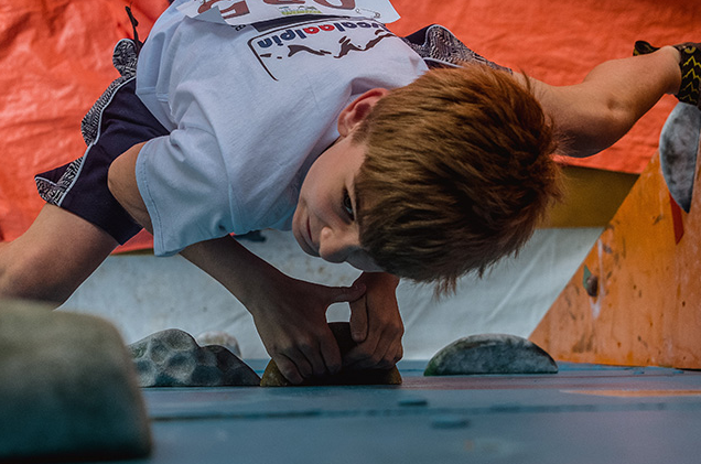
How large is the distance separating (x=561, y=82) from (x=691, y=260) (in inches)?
27.6

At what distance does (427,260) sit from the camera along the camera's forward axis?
0.75 metres

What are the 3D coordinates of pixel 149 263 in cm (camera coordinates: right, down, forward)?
(-54, 9, 210)

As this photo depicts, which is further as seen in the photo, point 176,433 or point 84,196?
point 84,196

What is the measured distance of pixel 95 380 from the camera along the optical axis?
12.0 inches

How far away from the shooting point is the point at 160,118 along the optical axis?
3.70 ft

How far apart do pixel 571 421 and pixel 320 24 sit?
69 centimetres

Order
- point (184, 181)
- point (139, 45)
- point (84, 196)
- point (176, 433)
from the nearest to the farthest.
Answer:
point (176, 433) < point (184, 181) < point (84, 196) < point (139, 45)

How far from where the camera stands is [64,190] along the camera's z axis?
3.47 ft

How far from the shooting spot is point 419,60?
0.99 m

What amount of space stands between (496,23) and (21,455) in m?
1.78

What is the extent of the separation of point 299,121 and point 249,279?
24 centimetres

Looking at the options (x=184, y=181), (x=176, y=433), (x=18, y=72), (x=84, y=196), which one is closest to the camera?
(x=176, y=433)

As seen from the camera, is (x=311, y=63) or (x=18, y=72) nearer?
(x=311, y=63)

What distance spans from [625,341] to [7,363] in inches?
59.9

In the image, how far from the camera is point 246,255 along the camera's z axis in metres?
1.05

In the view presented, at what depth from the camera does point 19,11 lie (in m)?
1.84

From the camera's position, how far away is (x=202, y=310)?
2102mm

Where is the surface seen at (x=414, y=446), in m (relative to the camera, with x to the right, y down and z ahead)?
(0.03, 0.10, 0.36)

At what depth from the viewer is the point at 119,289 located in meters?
2.11

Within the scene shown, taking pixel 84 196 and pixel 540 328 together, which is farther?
pixel 540 328

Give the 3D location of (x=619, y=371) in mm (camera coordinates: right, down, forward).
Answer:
(399, 207, 1212)

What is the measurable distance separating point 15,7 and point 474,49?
1093 millimetres
